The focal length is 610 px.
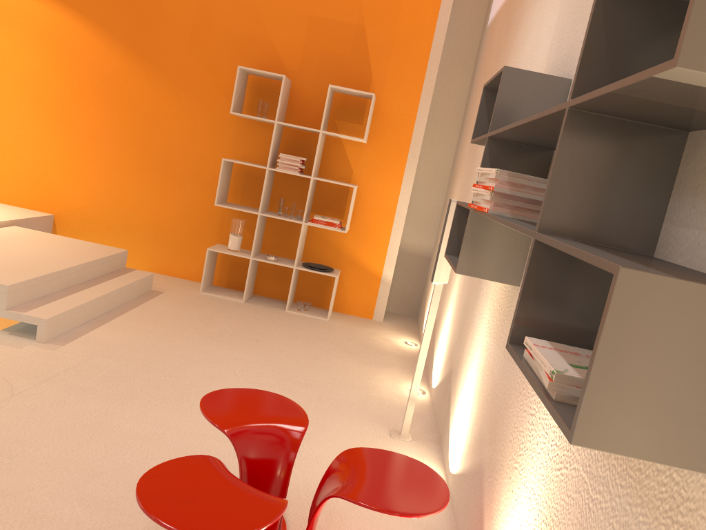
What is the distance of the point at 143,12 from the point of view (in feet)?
18.1

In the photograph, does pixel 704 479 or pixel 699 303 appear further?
pixel 704 479

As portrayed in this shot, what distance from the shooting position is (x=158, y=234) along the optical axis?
582cm

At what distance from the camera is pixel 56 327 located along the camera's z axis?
3.71 meters

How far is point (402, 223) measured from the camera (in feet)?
18.6

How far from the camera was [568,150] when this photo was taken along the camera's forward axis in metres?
1.27

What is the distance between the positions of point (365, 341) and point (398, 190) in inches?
58.2

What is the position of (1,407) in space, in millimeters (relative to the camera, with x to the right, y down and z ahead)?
(-1593, 644, 2768)

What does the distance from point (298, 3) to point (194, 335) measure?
3.11 meters

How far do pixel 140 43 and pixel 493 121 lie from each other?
4.37 meters

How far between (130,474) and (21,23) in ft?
16.0

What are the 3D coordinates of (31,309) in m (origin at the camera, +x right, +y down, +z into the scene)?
(-1.94, 0.27, 3.69)

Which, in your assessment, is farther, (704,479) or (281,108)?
(281,108)

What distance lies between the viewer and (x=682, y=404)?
85 cm

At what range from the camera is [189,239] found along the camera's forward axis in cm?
581

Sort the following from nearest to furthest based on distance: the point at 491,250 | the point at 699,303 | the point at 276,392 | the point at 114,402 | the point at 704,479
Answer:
1. the point at 699,303
2. the point at 704,479
3. the point at 491,250
4. the point at 114,402
5. the point at 276,392

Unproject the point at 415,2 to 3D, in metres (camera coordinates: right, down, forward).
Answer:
(0.55, -2.31, 5.38)

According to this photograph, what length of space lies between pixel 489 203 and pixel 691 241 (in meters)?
0.89

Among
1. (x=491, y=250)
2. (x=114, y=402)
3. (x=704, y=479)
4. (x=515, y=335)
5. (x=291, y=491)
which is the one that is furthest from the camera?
(x=114, y=402)

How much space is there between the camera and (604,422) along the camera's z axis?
2.83ft

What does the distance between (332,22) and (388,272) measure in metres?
2.31

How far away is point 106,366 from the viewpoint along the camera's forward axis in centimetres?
347

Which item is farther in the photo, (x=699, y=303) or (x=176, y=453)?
(x=176, y=453)
